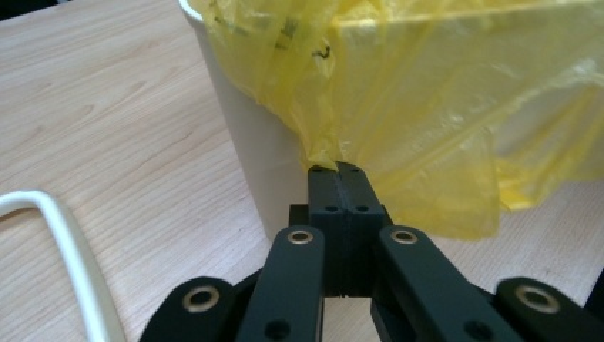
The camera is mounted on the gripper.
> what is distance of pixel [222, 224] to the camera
~203 millimetres
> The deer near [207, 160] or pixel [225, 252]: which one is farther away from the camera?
Can't see any deer
